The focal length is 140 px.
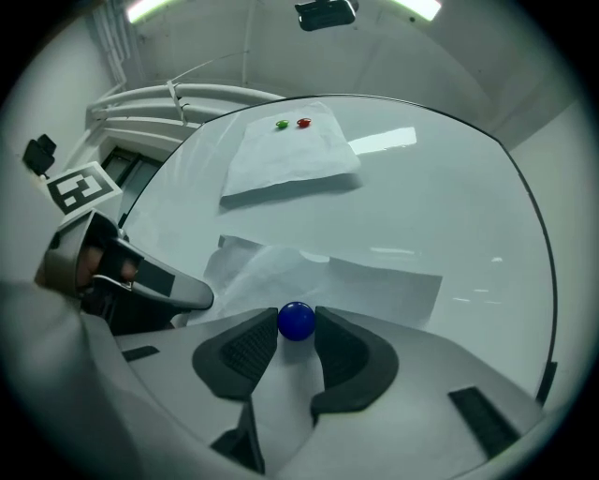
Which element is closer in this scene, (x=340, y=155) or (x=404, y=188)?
(x=404, y=188)

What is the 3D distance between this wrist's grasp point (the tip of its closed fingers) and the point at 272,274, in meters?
0.034

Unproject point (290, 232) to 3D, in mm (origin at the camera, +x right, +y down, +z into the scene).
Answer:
(-10, -5, 147)

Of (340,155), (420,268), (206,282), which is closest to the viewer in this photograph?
(420,268)

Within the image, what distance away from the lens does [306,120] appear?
0.253 metres

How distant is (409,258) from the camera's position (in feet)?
0.359

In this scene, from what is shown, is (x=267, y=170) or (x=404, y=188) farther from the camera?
(x=267, y=170)

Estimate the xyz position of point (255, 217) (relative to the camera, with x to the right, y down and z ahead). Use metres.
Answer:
(-0.055, -0.025, 0.167)

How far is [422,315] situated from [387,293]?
0.123 feet

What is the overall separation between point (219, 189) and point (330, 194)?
0.598 ft

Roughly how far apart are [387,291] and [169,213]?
36.8 cm

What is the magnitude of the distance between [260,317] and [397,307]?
0.347ft

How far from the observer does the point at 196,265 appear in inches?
6.03

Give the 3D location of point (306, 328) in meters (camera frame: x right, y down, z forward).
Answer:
(0.005, 0.070, 0.098)

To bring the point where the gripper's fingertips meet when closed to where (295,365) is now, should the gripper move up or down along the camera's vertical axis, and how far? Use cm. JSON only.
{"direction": "down", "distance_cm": 4.8}

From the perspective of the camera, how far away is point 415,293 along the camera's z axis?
9.5 cm

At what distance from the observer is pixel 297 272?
0.125m

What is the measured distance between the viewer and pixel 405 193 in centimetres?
14.0

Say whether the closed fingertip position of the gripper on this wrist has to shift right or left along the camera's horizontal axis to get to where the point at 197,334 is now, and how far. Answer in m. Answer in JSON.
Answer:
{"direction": "left", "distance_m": 0.048}

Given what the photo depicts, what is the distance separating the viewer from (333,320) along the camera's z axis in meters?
0.082

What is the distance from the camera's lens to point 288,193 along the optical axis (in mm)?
173

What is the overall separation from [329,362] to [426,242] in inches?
5.34

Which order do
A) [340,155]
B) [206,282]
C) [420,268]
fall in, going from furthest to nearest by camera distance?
1. [340,155]
2. [206,282]
3. [420,268]

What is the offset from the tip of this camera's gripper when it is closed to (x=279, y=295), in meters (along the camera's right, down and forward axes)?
(-0.011, -0.002, 0.011)

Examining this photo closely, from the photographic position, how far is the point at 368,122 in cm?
23.3

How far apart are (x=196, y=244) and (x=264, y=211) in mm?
108
